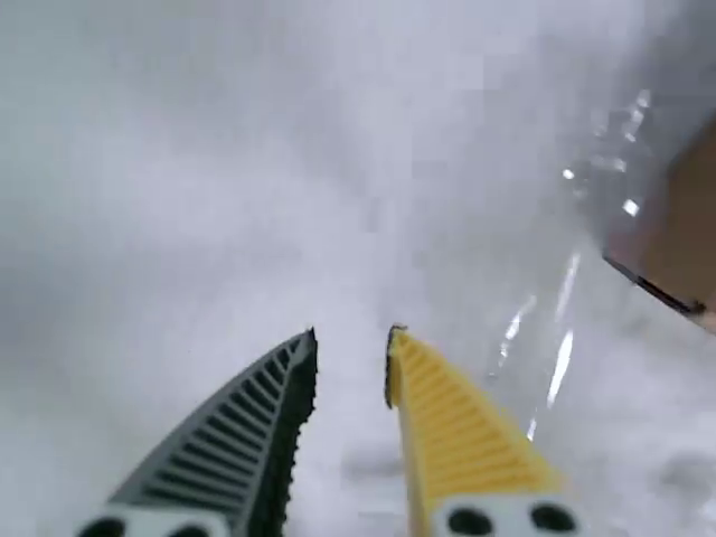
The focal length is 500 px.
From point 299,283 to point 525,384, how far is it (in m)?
0.096

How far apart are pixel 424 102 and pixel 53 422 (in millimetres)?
178

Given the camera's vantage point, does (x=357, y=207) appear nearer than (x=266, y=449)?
No

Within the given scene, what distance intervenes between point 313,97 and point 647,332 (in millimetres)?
148

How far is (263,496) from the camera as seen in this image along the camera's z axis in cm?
8.4

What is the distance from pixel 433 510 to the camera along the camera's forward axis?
0.243ft

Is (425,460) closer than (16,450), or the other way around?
(425,460)

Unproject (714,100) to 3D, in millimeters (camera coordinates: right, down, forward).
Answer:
(114, -55, 162)

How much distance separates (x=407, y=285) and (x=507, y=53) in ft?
0.266

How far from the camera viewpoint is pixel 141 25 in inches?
5.72

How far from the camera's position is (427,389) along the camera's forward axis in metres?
0.105

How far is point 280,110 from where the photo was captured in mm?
156

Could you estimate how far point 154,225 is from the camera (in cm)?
16.6

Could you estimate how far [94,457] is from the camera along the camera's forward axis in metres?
0.198

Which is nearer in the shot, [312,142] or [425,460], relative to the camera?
[425,460]

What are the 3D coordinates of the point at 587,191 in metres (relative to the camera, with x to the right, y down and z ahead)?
(0.077, -0.026, 0.170)

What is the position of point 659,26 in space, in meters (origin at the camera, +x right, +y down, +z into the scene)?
(0.091, -0.074, 0.153)

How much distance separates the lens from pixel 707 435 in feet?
0.689

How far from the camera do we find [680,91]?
161 mm

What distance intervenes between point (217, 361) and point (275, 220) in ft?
0.196

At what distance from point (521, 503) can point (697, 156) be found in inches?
5.69
